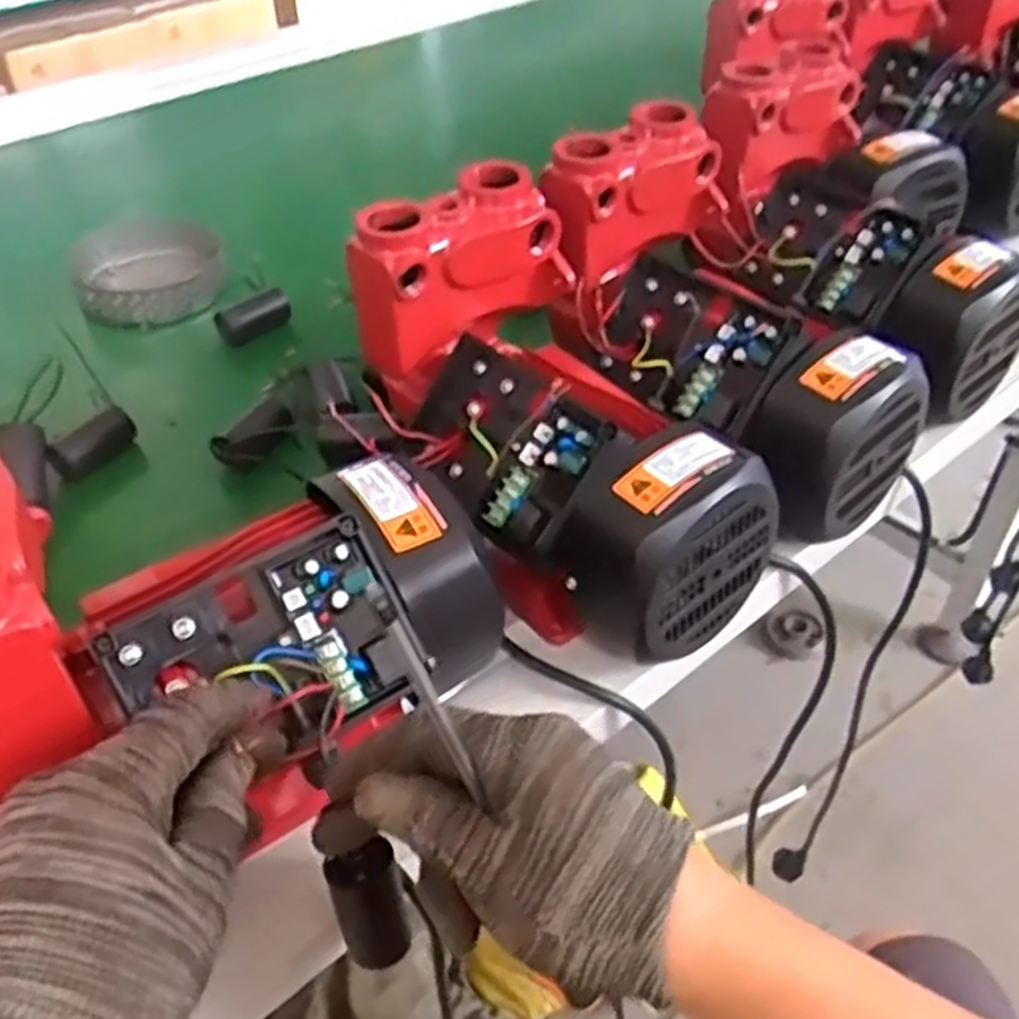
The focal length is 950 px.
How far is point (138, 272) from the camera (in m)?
0.86
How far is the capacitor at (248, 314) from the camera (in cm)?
79.9
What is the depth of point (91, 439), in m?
0.66
